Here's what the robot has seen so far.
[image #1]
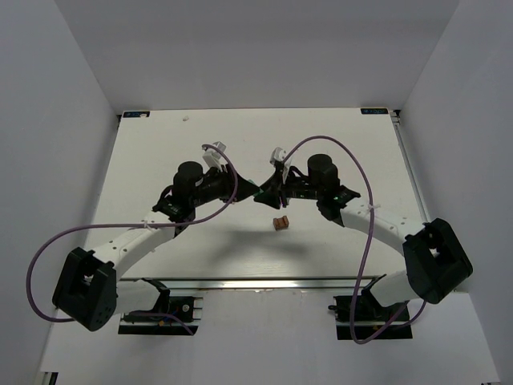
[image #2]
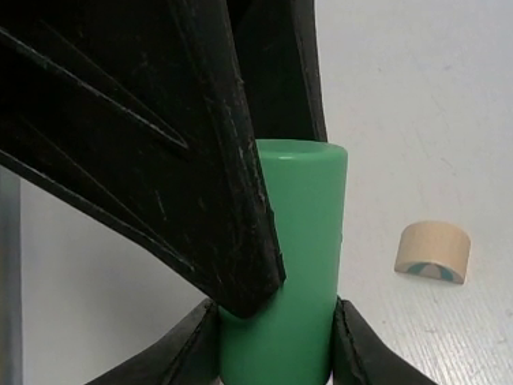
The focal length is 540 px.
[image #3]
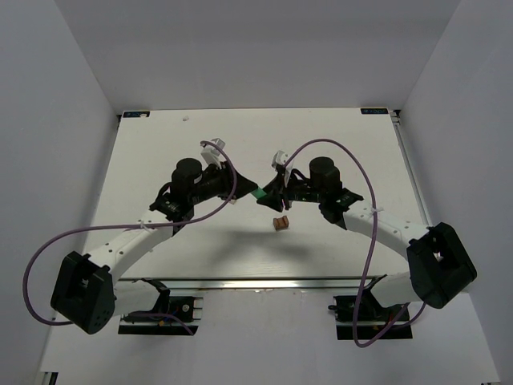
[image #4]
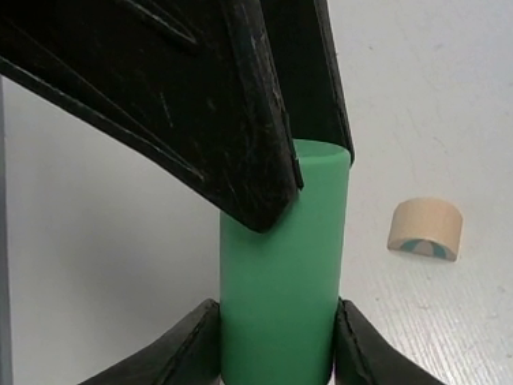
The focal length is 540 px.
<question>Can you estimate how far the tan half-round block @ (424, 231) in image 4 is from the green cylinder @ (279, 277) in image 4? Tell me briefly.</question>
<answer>About 21.7 cm, straight-line.</answer>
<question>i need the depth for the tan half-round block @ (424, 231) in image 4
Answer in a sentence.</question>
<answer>I'd say 31.5 cm.</answer>
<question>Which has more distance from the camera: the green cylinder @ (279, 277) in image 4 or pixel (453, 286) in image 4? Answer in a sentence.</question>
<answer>Pixel (453, 286) in image 4 is farther.</answer>
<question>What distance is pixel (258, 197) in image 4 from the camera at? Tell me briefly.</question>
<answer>About 10.7 cm from the camera.</answer>
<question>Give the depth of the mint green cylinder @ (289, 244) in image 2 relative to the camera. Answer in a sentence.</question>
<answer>I'd estimate 11.6 cm.</answer>
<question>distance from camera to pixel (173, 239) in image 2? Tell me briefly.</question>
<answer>Roughly 11.5 cm.</answer>
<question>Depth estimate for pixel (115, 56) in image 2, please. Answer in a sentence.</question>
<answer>I'd say 10.9 cm.</answer>
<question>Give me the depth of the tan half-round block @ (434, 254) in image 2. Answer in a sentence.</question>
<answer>I'd estimate 31.2 cm.</answer>
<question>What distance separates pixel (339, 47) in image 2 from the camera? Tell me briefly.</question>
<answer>Roughly 44.9 cm from the viewpoint.</answer>
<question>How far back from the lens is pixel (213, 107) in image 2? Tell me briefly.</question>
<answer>About 10.3 cm from the camera.</answer>
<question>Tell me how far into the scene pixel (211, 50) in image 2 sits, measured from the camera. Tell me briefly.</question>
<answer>Depth: 10.0 cm.</answer>
